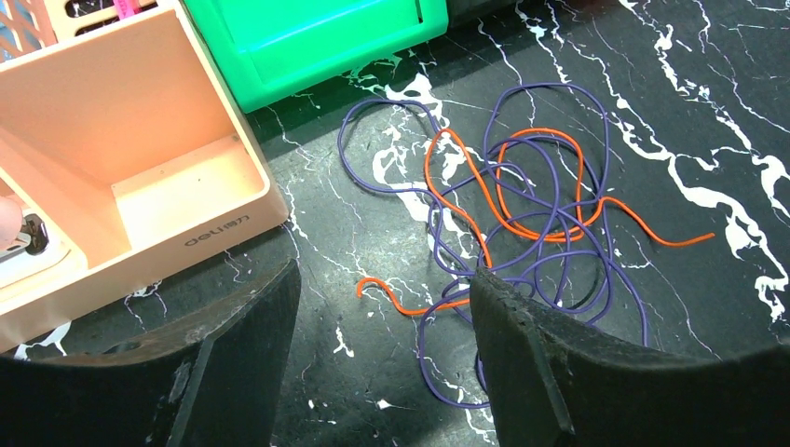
Find: distance between gripper tips and the green bin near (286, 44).
(1) 0.09 m
(2) 0.13 m
(2) 0.13 m
